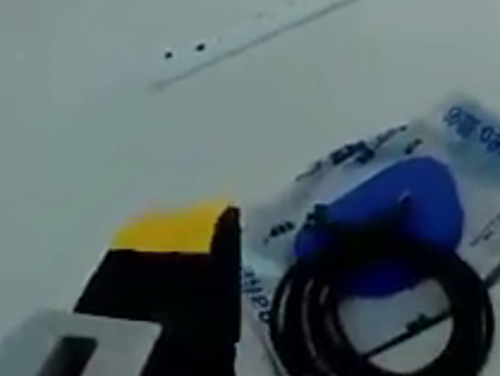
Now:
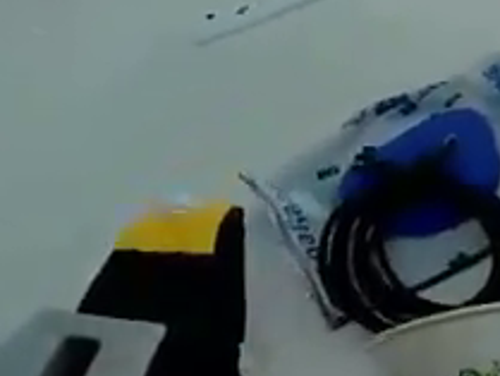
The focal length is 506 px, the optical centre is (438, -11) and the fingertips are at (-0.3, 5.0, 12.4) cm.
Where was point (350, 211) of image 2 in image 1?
[304, 272]
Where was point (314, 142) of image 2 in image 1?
[268, 197]
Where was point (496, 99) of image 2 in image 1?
[457, 146]
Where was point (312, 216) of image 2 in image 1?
[265, 277]
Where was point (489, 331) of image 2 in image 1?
out of view
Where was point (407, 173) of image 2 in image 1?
[361, 232]
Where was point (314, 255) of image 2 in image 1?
[266, 318]
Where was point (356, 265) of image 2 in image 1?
[311, 327]
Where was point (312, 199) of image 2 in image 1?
[264, 260]
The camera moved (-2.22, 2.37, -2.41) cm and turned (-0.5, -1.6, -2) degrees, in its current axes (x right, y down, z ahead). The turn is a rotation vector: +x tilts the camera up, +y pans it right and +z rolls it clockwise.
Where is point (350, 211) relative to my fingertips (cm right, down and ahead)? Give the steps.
In image 1: (304, 272)
Lens distortion: too large to triangulate
Estimated depth: about 26.6 cm
Right of the camera: about -5.0 cm
Down from the camera: about 12.7 cm
From the fingertips = (right, down, depth) - fingertips = (-5.0, 12.7, 26.6) - (-0.3, 5.0, 12.4) = (-4.7, 7.7, 14.2) cm
Would closing now pinch that exact spot? no
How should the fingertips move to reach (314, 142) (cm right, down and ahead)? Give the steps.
In image 1: (268, 197)
Lens distortion: too large to triangulate
Estimated depth: about 33.6 cm
Right of the camera: about -8.7 cm
Down from the camera: about 10.7 cm
From the fingertips = (right, down, depth) - fingertips = (-8.7, 10.7, 33.6) - (-0.3, 5.0, 12.4) = (-8.4, 5.7, 21.2) cm
Would closing now pinch that exact spot? no
